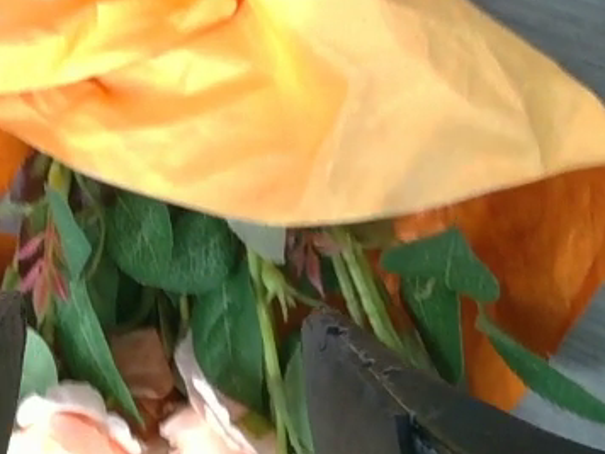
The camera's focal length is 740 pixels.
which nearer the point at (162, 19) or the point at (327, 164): the point at (327, 164)
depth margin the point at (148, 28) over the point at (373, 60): 5 cm
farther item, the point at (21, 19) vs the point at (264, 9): the point at (21, 19)
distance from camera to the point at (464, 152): 16 cm
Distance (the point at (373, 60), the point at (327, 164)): 2 cm
